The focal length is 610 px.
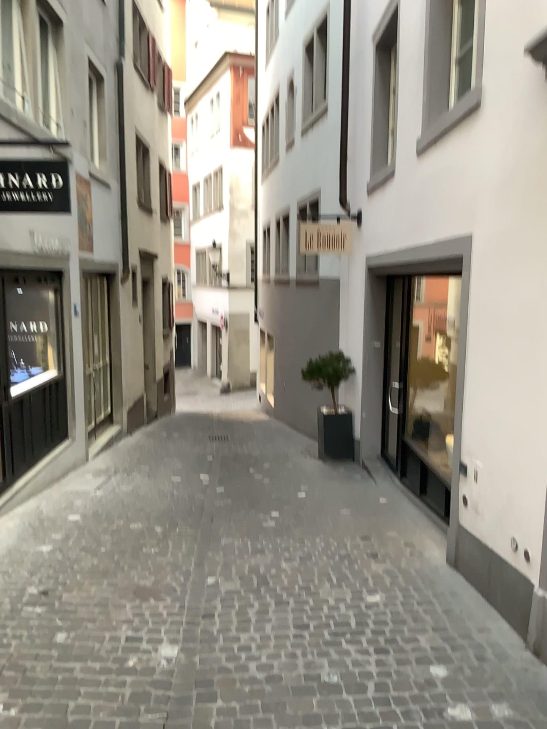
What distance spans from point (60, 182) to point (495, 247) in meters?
3.10

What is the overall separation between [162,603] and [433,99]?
13.0ft

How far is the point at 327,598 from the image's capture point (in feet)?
12.0

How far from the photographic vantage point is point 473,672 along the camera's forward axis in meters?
2.84

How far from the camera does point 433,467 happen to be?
15.6ft

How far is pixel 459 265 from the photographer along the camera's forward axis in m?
4.09

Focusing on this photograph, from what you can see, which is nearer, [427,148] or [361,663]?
[361,663]

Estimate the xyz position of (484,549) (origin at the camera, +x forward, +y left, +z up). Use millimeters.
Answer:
(3615, -1243, -1111)

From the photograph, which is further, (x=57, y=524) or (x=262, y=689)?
(x=57, y=524)

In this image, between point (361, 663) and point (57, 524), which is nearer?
point (361, 663)

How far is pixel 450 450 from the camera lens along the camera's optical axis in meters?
4.25

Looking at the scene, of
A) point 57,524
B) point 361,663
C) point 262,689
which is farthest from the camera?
point 57,524

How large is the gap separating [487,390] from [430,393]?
1.10 metres

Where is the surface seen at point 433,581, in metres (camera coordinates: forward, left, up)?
(3.87, -1.00, -1.39)

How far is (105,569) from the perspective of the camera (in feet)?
13.5

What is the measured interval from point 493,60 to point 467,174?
661 millimetres

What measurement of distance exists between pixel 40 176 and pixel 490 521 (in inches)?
152

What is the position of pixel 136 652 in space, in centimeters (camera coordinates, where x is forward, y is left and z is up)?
(305, 69, -145)

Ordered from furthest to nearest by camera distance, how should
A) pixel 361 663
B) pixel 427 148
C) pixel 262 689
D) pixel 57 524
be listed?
pixel 57 524 > pixel 427 148 > pixel 361 663 > pixel 262 689

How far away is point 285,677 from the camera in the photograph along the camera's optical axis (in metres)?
2.83

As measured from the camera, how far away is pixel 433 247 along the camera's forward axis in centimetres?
444

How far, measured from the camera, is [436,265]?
4.50 meters

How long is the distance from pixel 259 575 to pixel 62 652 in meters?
1.40
